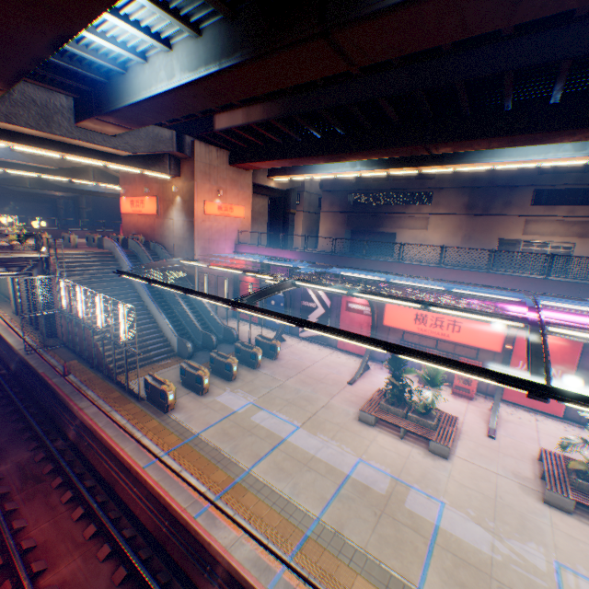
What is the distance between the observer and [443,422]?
44.1ft

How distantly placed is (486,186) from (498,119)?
70.5ft

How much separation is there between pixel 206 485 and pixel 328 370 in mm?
10554

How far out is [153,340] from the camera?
19.6m

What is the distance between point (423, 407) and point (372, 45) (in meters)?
13.8

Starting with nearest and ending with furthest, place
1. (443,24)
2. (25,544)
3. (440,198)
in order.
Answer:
(443,24) < (25,544) < (440,198)

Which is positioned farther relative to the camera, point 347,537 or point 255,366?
point 255,366

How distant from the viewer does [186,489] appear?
32.8 ft

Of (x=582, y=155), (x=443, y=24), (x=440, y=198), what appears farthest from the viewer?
(x=440, y=198)

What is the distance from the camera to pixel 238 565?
7840 mm

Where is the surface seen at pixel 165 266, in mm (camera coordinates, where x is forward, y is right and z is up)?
(14312, -6284, 1364)

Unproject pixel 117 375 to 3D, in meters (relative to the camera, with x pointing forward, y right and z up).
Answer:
(15.91, -9.57, -4.40)

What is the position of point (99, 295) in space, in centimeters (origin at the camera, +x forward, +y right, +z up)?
(1573, -1039, -7)

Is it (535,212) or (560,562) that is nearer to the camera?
(560,562)

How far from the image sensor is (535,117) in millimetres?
13750

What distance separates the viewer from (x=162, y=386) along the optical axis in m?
13.8

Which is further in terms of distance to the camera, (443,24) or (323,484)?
(323,484)

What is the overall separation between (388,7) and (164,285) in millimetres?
9880

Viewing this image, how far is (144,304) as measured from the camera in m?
21.5

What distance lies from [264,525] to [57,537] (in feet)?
22.0

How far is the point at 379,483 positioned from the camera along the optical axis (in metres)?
10.7

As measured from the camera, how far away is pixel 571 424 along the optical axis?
49.0 ft

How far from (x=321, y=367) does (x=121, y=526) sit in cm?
1264
